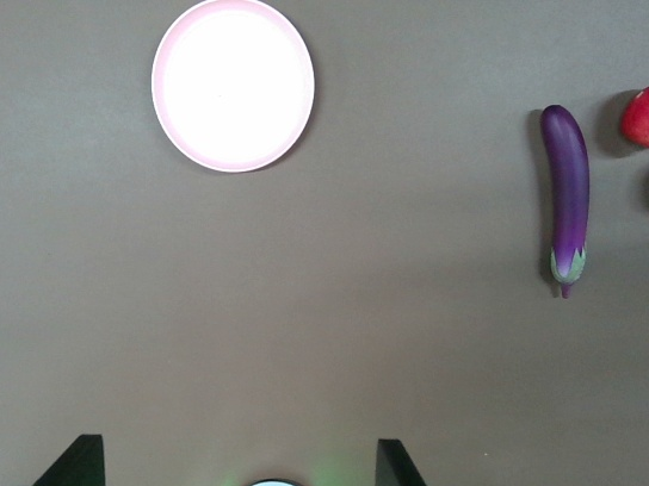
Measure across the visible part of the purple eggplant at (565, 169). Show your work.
Real size ≈ 22.1 cm
Opposite edges: (561, 107), (574, 281)
Size in pixels = √((574 − 561)² + (281 − 107)²) = 174 px
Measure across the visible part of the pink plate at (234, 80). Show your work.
Real size ≈ 19.6 cm
Opposite edges: (152, 86), (313, 86)
Size in pixels = 313 − 152 = 161 px
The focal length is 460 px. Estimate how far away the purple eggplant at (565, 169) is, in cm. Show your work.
Distance from the camera = focal length × real size / size in pixels = 460 × 22.1 / 174 = 58.4 cm
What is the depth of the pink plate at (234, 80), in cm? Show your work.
Distance from the camera = focal length × real size / size in pixels = 460 × 19.6 / 161 = 56.0 cm
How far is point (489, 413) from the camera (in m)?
0.70
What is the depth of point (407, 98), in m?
0.57
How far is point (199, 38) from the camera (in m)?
0.56
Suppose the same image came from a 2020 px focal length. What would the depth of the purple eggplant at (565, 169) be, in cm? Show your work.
Distance from the camera = focal length × real size / size in pixels = 2020 × 22.1 / 174 = 256.6 cm
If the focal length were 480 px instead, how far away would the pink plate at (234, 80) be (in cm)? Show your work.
Distance from the camera = focal length × real size / size in pixels = 480 × 19.6 / 161 = 58.4 cm
